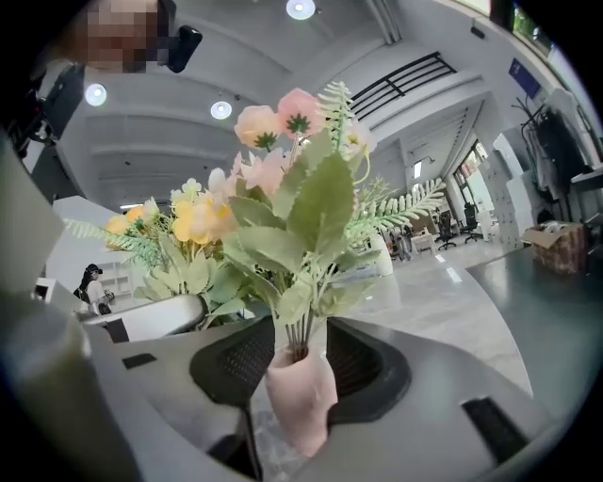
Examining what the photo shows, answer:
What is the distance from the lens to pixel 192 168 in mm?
4430

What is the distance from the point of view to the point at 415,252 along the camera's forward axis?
317.4cm

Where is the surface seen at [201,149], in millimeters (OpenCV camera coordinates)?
(-3633, -3479, 3881)

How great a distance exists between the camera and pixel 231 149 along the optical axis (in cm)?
446.4

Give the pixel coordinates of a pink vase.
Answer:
[301,395]

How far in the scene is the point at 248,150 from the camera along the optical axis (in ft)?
14.12

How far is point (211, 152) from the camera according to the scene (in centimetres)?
417.7

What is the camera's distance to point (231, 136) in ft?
13.04

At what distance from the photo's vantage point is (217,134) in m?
3.64

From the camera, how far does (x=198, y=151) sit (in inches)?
153.01
